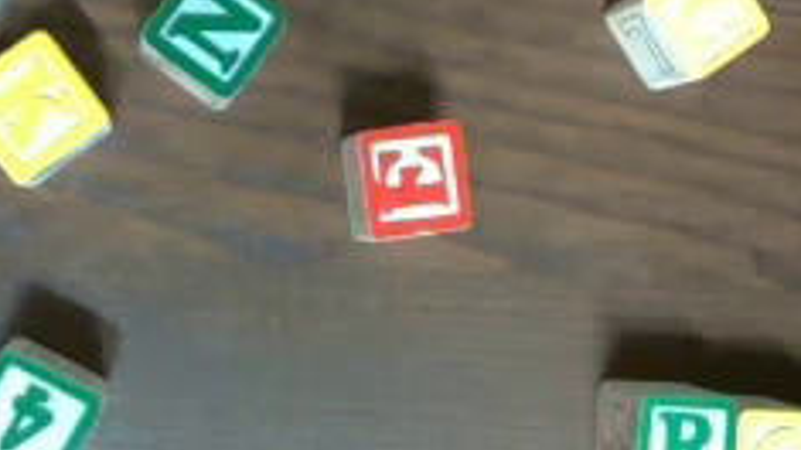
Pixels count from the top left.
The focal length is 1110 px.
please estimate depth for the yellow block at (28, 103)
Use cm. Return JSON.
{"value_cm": 28.9}

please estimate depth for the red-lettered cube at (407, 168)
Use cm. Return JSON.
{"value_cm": 30.5}

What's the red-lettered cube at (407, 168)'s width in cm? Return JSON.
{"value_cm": 3.3}

